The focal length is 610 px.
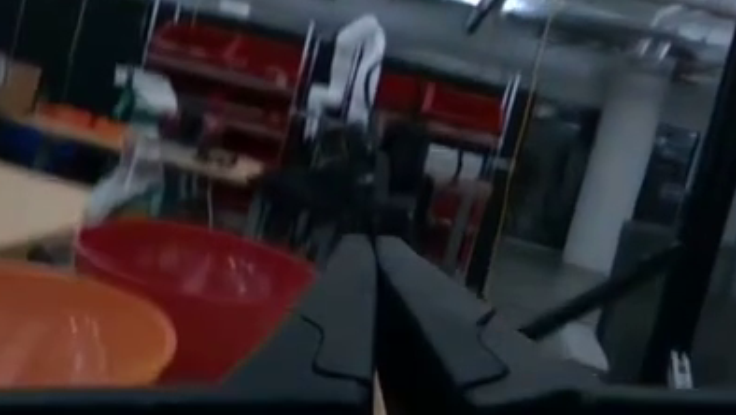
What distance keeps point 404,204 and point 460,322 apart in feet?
2.08

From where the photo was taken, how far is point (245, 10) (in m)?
4.25

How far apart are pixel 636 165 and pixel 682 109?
0.52 metres

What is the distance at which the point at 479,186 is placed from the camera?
3311mm

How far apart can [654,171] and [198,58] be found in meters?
3.31

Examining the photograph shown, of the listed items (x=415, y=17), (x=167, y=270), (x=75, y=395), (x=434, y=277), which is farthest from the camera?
(x=415, y=17)

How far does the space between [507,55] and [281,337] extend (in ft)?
15.13

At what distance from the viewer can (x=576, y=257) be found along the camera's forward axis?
455.1 cm

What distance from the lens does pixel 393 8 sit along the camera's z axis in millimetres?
4342

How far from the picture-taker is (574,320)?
76.9cm

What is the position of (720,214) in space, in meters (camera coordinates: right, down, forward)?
(0.405, 0.006, 0.721)

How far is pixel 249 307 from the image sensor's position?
1.757ft

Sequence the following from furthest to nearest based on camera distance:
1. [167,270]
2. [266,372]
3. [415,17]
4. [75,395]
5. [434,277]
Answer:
[415,17] → [167,270] → [434,277] → [266,372] → [75,395]

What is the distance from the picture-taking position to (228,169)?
2.98 metres

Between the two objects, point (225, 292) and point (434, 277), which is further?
point (225, 292)

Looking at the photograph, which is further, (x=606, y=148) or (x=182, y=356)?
(x=606, y=148)

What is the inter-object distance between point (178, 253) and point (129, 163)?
0.397ft

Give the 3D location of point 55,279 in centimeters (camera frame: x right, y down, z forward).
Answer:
(-25.8, 5.9, 48.6)

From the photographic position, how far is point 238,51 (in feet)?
12.51

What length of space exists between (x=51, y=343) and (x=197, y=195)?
3157mm

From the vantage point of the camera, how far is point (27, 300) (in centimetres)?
47.4

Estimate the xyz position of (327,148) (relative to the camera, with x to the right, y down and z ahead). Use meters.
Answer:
(-0.044, -0.063, 0.643)
